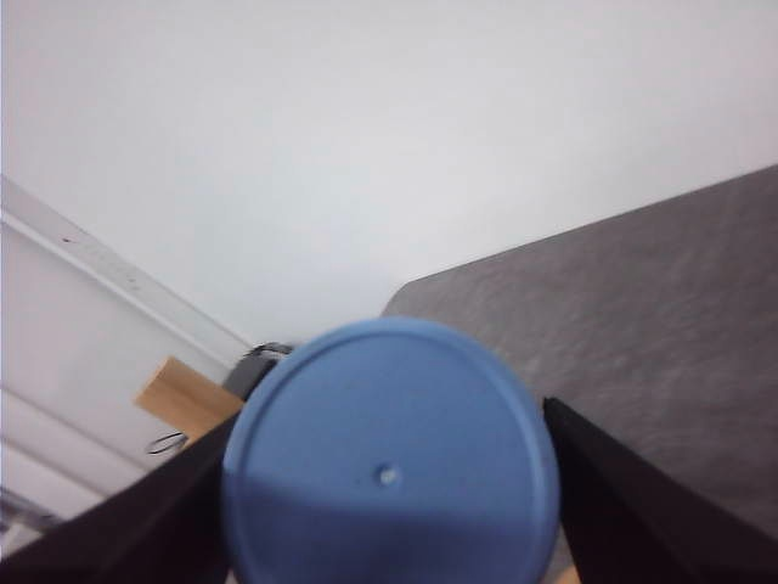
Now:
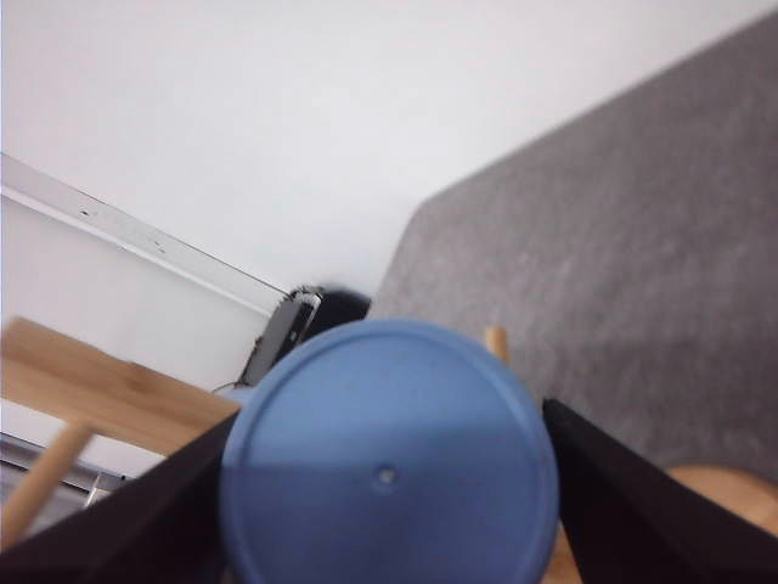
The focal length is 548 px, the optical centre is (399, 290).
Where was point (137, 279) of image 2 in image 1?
[104, 314]
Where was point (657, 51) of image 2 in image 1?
[622, 197]
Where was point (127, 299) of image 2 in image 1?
[88, 333]
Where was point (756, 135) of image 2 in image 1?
[694, 282]
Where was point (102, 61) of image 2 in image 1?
[128, 114]
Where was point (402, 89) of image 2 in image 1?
[405, 187]
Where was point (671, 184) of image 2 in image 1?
[625, 309]
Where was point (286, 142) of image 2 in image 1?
[287, 212]
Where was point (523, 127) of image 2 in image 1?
[505, 235]
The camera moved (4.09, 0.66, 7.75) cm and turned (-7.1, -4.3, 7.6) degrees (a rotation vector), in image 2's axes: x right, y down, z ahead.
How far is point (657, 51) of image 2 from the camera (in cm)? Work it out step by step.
Match in image 1: (622, 197)
Lens distortion: small
Corrected for the turn = (622, 197) rotated by (7.1, 4.3, -7.6) degrees = (660, 87)
Disparity in y = 87 − 51 = 36 px
Pixels from centre = 87 − 290 = -203 px
Depth = (focal length × move down − pixels from centre × move ahead) ÷ disparity = (548 × 0.66 − (-203) × 7.75) ÷ 36 = (361.68 − (-1573.25)) ÷ 36 = 1934.93 ÷ 36 = 53.7 cm
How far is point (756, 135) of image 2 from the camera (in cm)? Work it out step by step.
Match in image 1: (694, 282)
Lens distortion: small
Corrected for the turn = (694, 282) rotated by (7.1, 4.3, -7.6) degrees = (746, 167)
Disparity in y = 167 − 135 = 32 px
Pixels from centre = 167 − 290 = -123 px
Depth = (focal length × move down − pixels from centre × move ahead) ÷ disparity = (548 × 0.66 − (-123) × 7.75) ÷ 32 = (361.68 − (-953.25)) ÷ 32 = 1314.93 ÷ 32 = 41.1 cm
